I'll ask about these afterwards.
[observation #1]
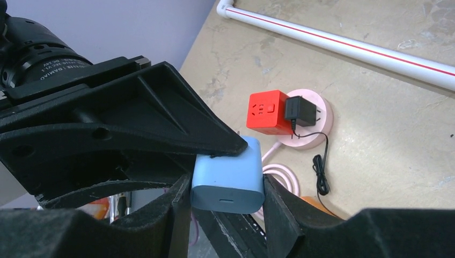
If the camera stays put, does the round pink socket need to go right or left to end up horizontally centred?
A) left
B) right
A
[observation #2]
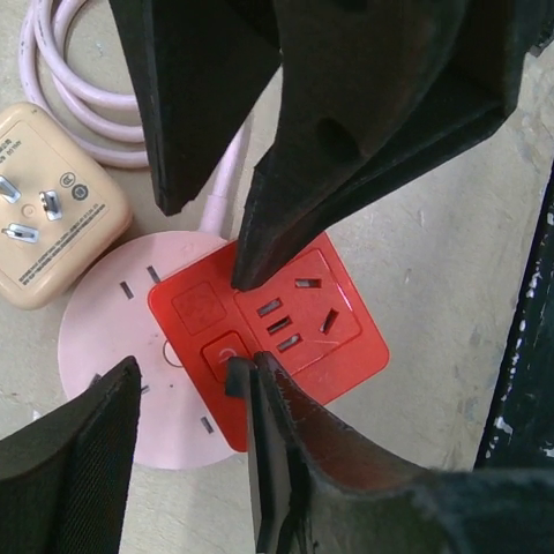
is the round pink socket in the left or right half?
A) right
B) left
B
